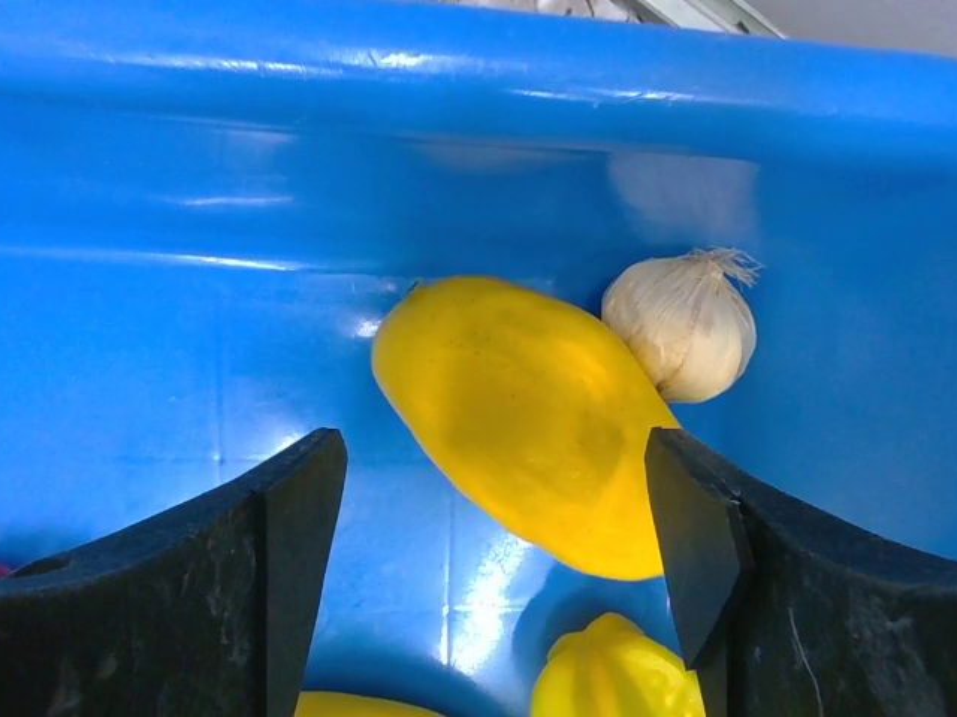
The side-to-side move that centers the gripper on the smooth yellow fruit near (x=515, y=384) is 4 millimetres to the right.
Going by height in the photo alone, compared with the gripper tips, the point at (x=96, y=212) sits higher.
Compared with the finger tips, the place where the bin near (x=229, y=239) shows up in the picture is higher.
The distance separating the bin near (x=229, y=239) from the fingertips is 109 millimetres.
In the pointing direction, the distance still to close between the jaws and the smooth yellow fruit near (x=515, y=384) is 20 millimetres.
